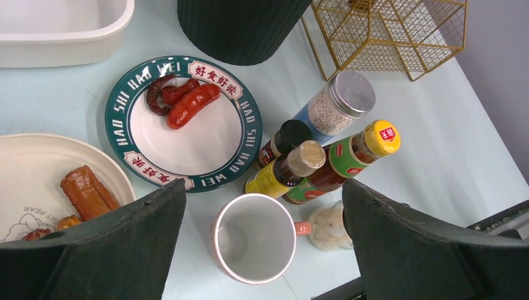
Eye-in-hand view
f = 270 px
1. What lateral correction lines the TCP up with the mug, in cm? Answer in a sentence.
The lateral move that lines the hand up with the mug is 1.1 centimeters to the left.
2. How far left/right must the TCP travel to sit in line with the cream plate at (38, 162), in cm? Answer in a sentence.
The lateral move that lines the hand up with the cream plate is 24.3 centimeters to the left.
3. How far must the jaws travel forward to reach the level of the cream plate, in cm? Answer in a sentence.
The forward offset of the cream plate from the gripper's fingertips along the gripper's pointing direction is 9.2 centimeters.
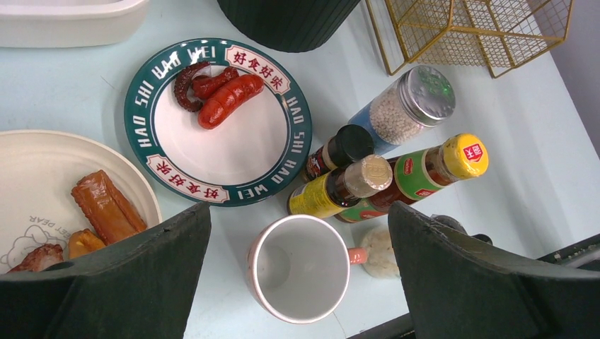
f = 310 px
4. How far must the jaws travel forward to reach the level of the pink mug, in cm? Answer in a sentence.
The forward offset of the pink mug from the gripper's fingertips along the gripper's pointing direction is 3.8 centimeters.
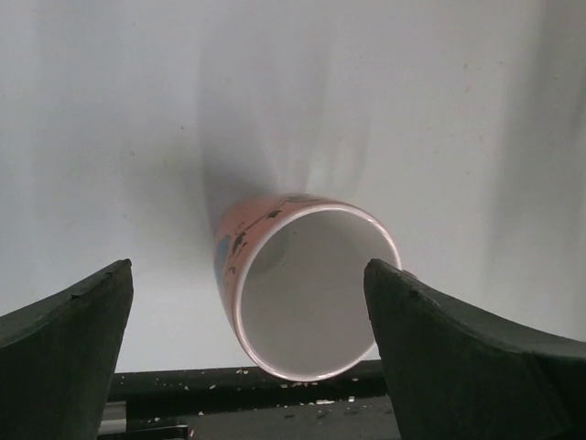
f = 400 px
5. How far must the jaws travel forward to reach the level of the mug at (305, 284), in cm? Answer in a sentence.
The forward offset of the mug at (305, 284) from the gripper's fingertips along the gripper's pointing direction is 4.0 centimeters.
